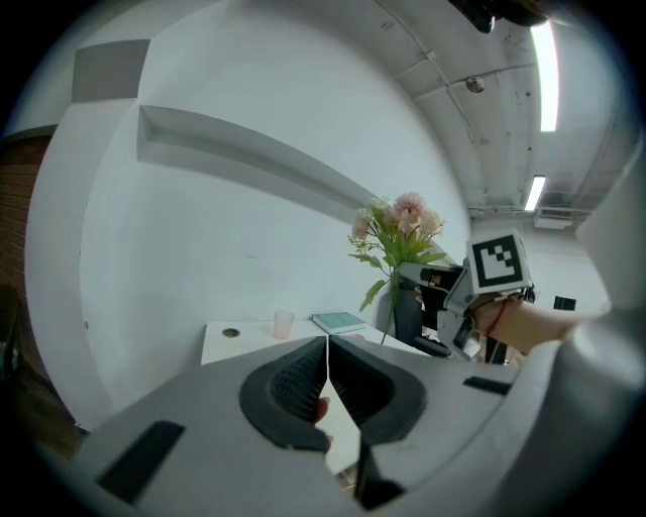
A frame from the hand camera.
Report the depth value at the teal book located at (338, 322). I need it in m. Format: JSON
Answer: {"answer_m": 0.737}
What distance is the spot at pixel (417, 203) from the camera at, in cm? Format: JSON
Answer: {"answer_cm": 22.9}
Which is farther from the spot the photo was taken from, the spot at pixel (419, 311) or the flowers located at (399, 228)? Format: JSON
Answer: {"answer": "spot at pixel (419, 311)"}
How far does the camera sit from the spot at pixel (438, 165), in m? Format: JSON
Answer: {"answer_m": 1.483}
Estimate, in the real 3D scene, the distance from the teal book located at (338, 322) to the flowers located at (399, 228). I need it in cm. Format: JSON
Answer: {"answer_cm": 61.7}
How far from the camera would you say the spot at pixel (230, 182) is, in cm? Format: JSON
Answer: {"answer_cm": 53.4}
